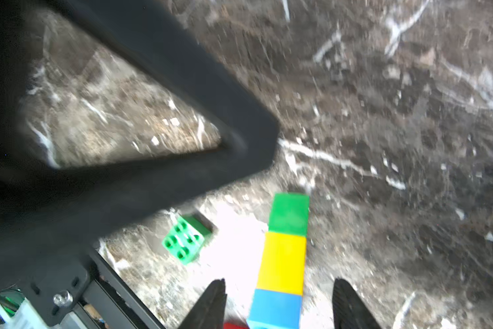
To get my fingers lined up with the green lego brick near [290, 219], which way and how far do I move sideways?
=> Right by 9 mm
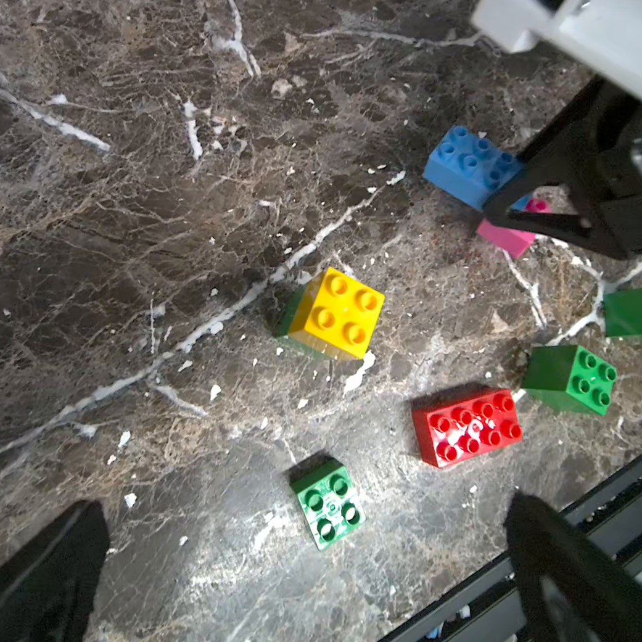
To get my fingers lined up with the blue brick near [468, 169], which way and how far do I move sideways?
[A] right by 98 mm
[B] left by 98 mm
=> [A] right by 98 mm
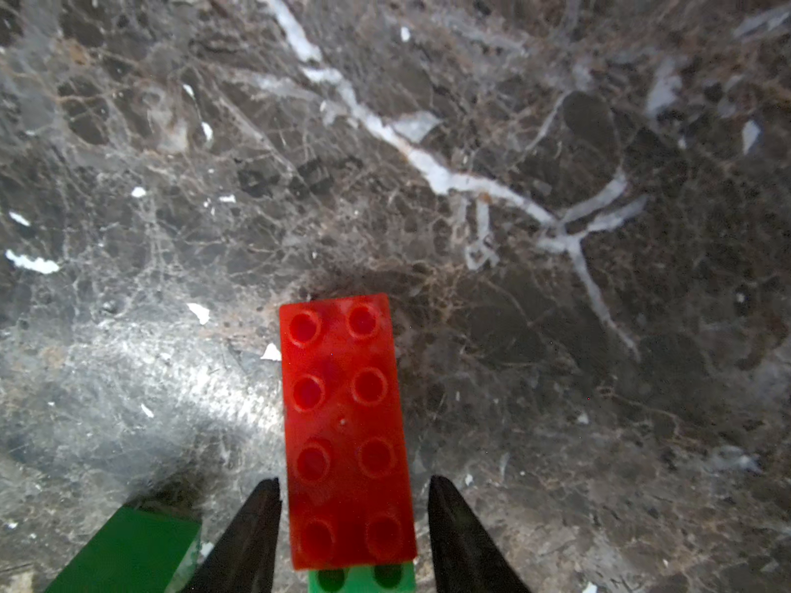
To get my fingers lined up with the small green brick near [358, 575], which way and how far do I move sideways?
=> Right by 2 mm
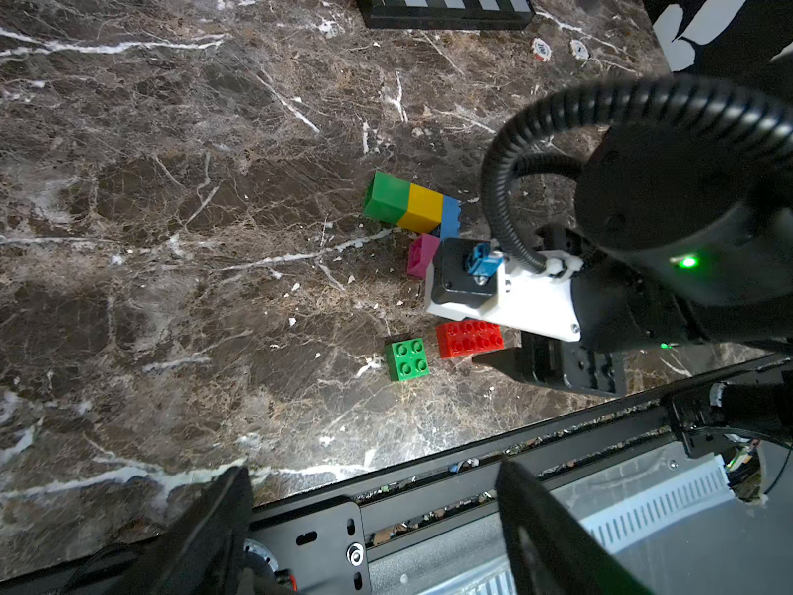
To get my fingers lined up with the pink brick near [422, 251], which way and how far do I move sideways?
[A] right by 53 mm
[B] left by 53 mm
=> [A] right by 53 mm
